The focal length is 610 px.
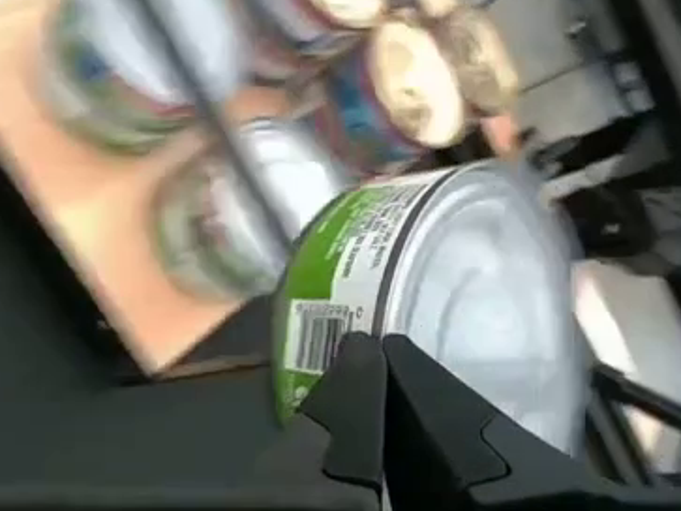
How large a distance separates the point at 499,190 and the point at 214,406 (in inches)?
10.90

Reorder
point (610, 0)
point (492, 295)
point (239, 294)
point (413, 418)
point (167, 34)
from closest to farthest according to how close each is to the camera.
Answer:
1. point (413, 418)
2. point (492, 295)
3. point (167, 34)
4. point (239, 294)
5. point (610, 0)

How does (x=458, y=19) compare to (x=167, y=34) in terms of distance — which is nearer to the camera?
(x=167, y=34)

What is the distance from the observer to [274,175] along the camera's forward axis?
0.949 ft

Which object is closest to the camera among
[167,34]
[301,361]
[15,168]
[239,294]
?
[301,361]

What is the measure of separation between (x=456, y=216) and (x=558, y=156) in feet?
2.283

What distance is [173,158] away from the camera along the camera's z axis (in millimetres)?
332

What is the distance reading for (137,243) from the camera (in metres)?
0.307

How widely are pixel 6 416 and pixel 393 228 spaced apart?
253 mm

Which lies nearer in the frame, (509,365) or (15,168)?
(509,365)

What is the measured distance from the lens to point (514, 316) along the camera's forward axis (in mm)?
143

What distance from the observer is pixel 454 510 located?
0.063m

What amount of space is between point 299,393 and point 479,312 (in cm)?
4.6

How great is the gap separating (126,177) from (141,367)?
97mm

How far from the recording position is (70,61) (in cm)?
26.5

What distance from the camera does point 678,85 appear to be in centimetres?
81.6

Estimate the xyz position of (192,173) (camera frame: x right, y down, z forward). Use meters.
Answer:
(-0.073, -0.040, 0.299)

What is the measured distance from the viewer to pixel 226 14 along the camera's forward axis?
0.263m

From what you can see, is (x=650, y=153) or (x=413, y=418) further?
(x=650, y=153)

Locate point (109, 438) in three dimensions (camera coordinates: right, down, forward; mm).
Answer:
(-123, 97, 317)

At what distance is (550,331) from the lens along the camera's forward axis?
15.0cm

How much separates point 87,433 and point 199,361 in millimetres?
78

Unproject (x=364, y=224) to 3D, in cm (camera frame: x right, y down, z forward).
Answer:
(0.5, -0.6, 12.1)
